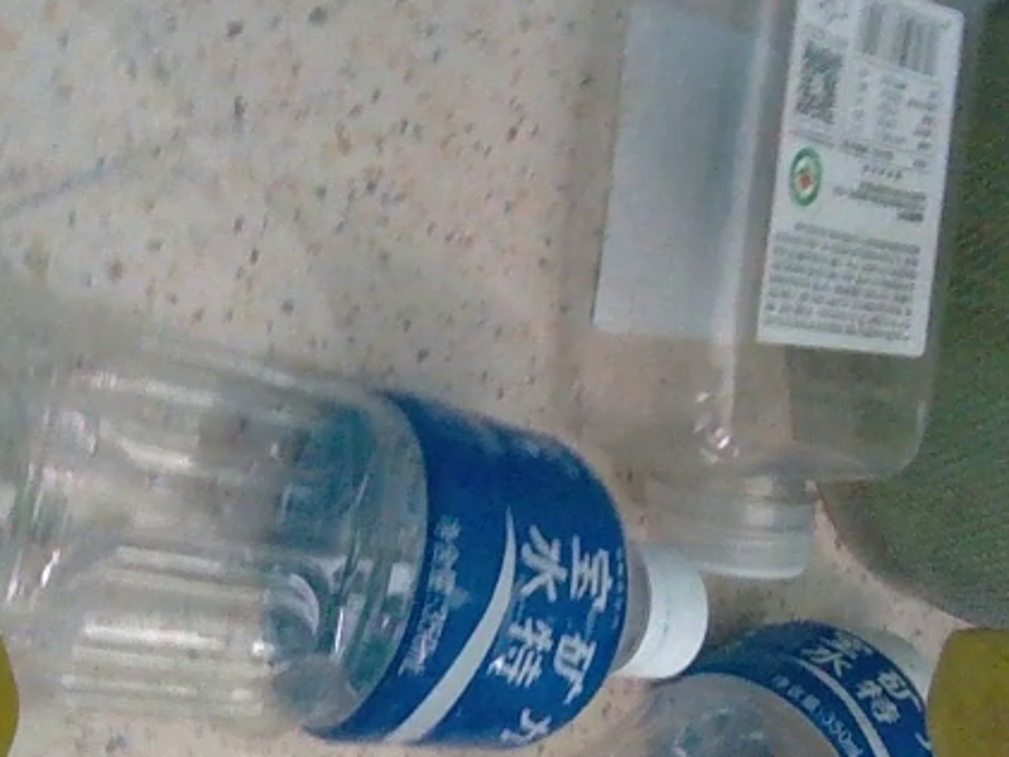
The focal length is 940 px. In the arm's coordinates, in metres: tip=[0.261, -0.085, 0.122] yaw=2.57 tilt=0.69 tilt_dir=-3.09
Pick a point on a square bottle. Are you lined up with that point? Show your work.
Square bottle: at (780, 214)
Going straight down, the gripper lands at: (161, 464)
Error right in the image ≈ 0.117 m
Error up in the image ≈ 0.051 m
Image right, in the arm's axes = (cos(yaw), sin(yaw)) = (cos(2.57), sin(2.57)) = (-0.841, 0.541)
Image up, in the arm's axes = (-sin(yaw), cos(yaw)) = (-0.541, -0.841)
Move = error right · image right + error up · image up = 0.117 · (-0.841, 0.541) + 0.051 · (-0.541, -0.841) = (-0.126, 0.020) m
Goal = tip + move = (0.261, -0.085) + (-0.126, 0.020) = (0.135, -0.065) m
Distance to move = √((-0.126)² + 0.020²) = 0.128 m
Lined up (within 0.02 m)? 0.128 ≥ 0.02, so no
